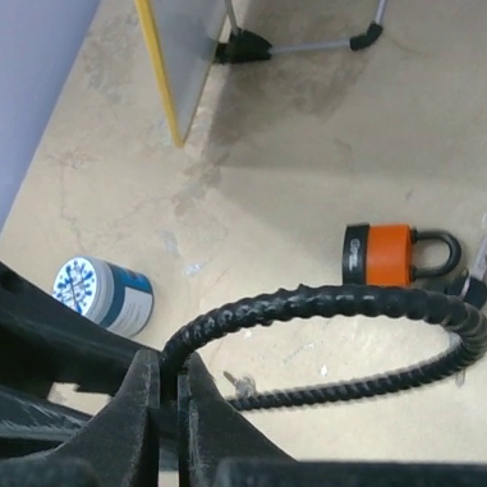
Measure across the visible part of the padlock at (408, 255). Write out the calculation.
Physical size ≈ 7.2 cm
Opposite edges: (343, 254), (460, 257)
Apparent size = √((460 − 343)² + (257 − 254)²) = 117 px
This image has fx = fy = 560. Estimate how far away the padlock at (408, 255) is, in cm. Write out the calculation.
Distance from the camera = focal length × physical size ÷ apparent size = 560 × 7.2 ÷ 117 = 34.5 cm
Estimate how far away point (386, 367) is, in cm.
37.0
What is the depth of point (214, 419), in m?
0.095
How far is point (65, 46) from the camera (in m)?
0.704
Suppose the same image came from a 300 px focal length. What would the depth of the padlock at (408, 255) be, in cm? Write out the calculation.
Distance from the camera = focal length × physical size ÷ apparent size = 300 × 7.2 ÷ 117 = 18.5 cm
